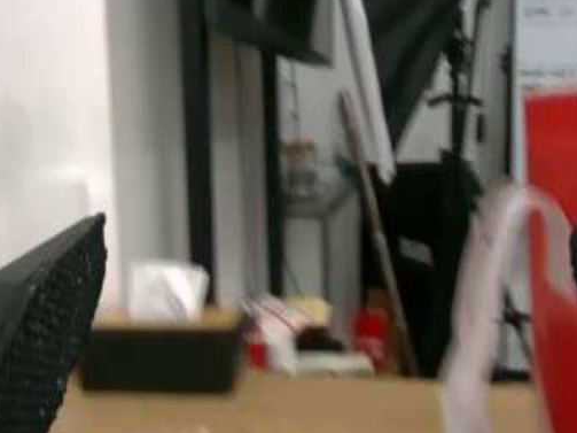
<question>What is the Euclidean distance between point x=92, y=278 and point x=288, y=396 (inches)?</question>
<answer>Point x=92, y=278 and point x=288, y=396 sit about 25.8 in from each other.</answer>
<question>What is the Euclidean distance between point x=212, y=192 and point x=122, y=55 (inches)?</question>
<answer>Point x=212, y=192 and point x=122, y=55 sit about 9.5 in from each other.</answer>
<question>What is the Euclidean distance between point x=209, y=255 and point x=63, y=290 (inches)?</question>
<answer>Point x=209, y=255 and point x=63, y=290 sit about 36.5 in from each other.</answer>
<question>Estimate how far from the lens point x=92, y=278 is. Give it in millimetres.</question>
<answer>The distance between the lens and point x=92, y=278 is 118 mm.</answer>
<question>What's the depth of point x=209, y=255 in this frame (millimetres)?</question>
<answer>The depth of point x=209, y=255 is 1026 mm.</answer>
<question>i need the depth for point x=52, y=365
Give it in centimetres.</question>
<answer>The depth of point x=52, y=365 is 10.2 cm.</answer>
